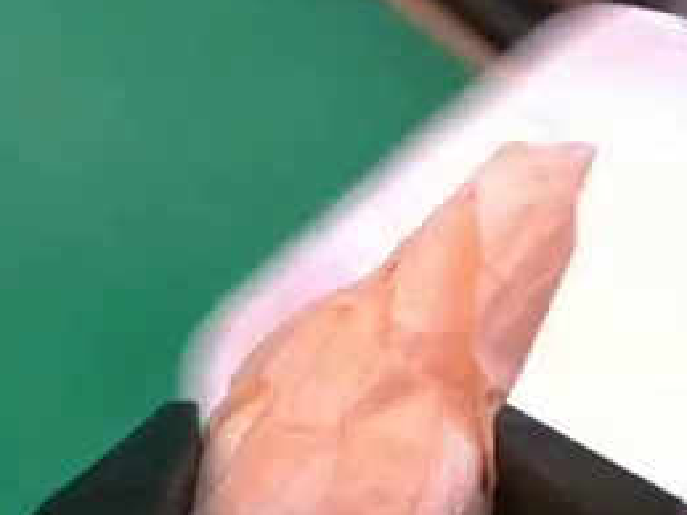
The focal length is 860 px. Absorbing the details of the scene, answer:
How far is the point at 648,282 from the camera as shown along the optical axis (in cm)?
20.2

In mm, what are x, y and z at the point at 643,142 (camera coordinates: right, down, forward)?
(66, -25, 204)

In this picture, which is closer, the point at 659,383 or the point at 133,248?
the point at 659,383

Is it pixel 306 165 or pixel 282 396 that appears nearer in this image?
pixel 282 396

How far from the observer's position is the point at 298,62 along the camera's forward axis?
0.870ft

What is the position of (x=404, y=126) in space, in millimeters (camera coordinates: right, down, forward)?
(17, -40, 269)

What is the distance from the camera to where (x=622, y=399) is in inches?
7.90

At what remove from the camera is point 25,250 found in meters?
0.254

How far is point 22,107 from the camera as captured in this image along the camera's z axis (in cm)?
25.4

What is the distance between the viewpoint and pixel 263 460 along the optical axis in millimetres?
87

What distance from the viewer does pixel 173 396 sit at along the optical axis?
0.849ft

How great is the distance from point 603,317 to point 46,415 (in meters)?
0.161

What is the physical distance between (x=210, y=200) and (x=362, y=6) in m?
0.074

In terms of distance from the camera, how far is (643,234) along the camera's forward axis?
20.2 cm

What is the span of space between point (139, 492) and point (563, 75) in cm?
15.3

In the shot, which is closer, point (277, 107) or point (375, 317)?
point (375, 317)

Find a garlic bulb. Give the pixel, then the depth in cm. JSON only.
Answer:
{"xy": [362, 489], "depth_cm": 8.5}
